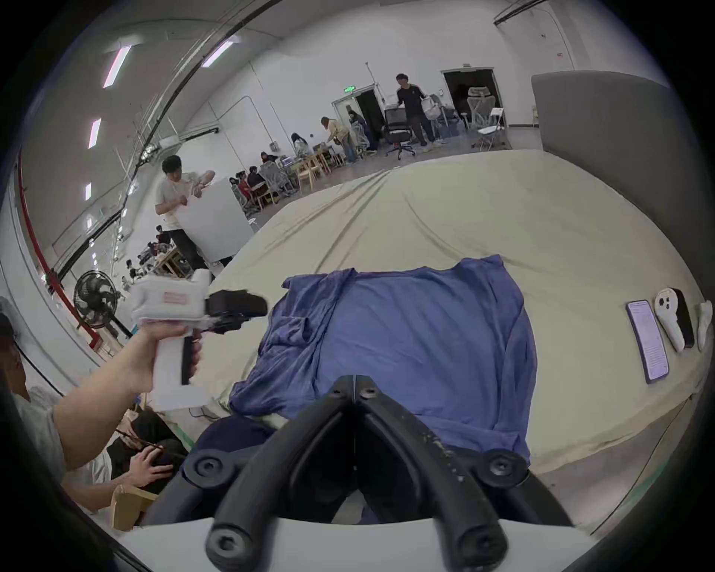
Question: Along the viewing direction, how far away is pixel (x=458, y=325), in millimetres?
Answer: 322

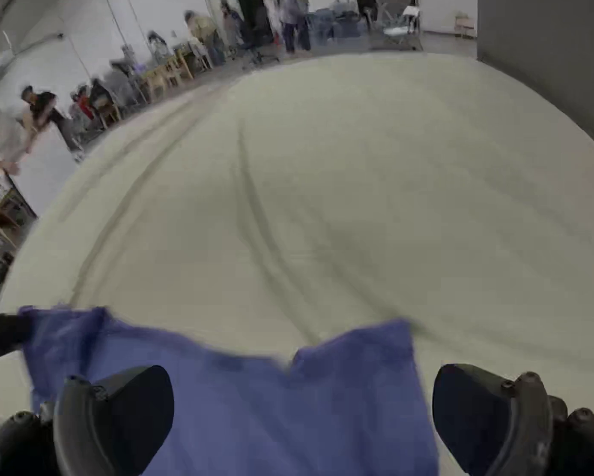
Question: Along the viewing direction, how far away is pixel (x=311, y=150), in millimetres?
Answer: 342

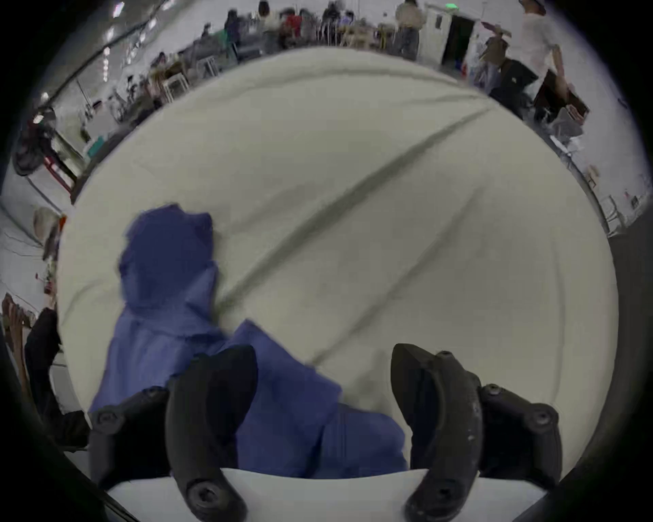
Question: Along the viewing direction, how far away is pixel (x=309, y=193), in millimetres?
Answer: 147

